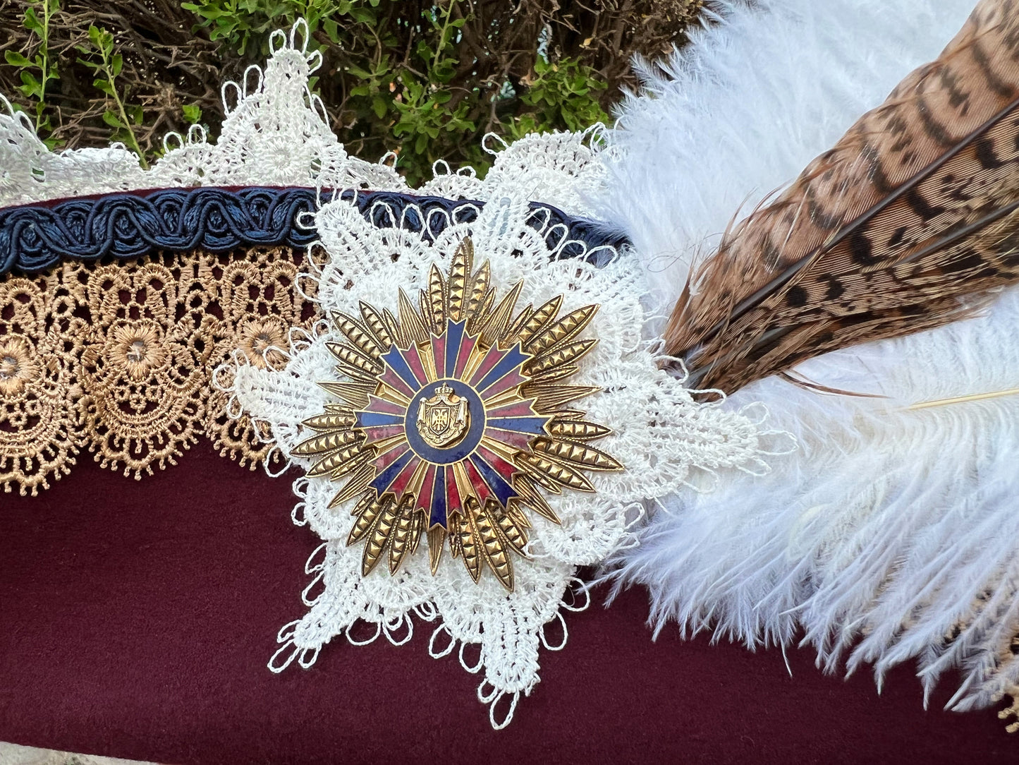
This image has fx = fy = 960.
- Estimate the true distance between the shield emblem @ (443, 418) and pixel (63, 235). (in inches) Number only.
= 4
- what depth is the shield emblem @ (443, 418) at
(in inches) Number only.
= 8
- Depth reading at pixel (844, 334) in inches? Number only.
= 8
